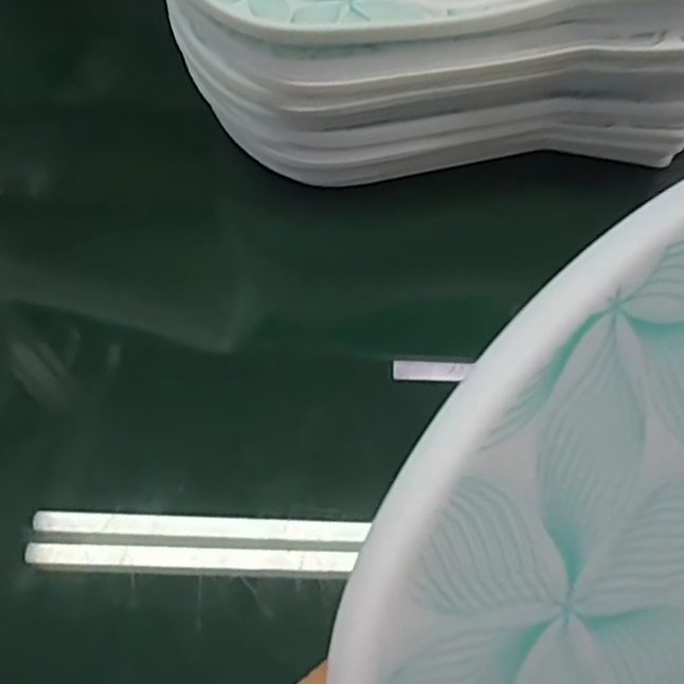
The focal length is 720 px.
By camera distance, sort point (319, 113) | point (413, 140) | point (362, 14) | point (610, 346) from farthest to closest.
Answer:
point (413, 140) > point (319, 113) > point (362, 14) > point (610, 346)

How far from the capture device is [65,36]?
615mm

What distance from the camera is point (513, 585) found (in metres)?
0.08

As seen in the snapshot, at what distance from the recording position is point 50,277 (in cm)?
80.6

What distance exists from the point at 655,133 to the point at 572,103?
0.159ft

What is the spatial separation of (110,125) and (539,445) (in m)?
0.81

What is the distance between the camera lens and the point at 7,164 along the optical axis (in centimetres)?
74.8

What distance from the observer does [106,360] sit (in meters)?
1.27

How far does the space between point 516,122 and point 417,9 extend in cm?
10.0

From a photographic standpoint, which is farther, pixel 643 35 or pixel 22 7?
pixel 22 7

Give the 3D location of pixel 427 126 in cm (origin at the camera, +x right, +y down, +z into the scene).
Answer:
(4.2, -10.6, 34.3)

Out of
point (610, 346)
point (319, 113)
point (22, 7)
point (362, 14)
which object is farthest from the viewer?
point (22, 7)

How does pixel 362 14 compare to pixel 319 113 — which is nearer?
pixel 362 14

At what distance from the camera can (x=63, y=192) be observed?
794 millimetres

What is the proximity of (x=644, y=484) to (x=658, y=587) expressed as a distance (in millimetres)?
15

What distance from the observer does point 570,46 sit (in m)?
0.30

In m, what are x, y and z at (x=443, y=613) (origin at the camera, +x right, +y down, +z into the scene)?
(0.011, 0.030, 0.081)

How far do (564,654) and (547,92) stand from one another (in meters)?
0.29

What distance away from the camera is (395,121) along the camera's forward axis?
13.20 inches

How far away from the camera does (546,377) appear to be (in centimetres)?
7.9

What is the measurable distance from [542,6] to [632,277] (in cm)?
24.0

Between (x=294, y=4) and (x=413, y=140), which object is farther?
(x=413, y=140)

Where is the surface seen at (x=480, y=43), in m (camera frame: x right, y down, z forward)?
(0.060, -0.129, 0.299)
